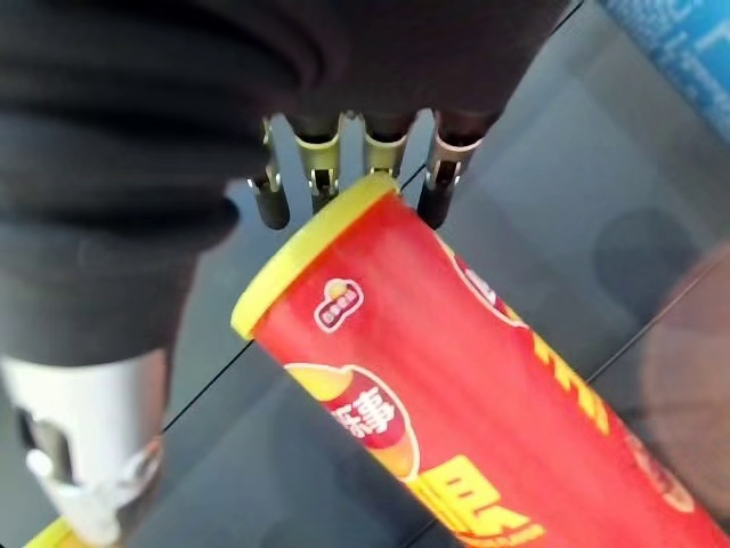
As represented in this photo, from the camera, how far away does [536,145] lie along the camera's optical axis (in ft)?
0.935

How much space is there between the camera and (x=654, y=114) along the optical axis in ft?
0.936

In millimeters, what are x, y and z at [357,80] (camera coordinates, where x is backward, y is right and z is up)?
(-61, 2, 35)

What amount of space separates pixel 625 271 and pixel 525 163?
0.125 metres

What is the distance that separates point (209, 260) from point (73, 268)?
0.775ft

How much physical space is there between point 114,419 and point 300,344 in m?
0.054

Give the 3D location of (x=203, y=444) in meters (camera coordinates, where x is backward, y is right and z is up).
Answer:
(-0.293, -0.117, -0.124)

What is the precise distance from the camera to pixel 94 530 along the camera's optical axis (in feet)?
0.259

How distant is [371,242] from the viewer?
0.109 meters

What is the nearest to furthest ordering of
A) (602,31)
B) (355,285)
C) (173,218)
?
(173,218)
(355,285)
(602,31)

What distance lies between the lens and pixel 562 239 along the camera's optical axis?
0.297m

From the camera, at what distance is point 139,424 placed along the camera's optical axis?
0.230 feet

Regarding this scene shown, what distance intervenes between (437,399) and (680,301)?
12.53 inches

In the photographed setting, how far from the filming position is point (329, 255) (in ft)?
0.352

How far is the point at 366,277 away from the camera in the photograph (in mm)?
108

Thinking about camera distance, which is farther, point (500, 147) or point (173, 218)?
point (500, 147)

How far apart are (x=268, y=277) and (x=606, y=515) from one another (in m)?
0.130

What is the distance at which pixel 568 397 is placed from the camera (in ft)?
0.397

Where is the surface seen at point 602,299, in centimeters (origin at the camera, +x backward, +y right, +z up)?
(-30.5, 21.5, -0.7)

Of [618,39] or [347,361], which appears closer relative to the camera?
[347,361]

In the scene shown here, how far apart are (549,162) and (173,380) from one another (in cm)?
34.3

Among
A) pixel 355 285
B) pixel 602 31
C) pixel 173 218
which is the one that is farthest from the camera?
pixel 602 31

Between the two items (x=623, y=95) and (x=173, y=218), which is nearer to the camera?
(x=173, y=218)
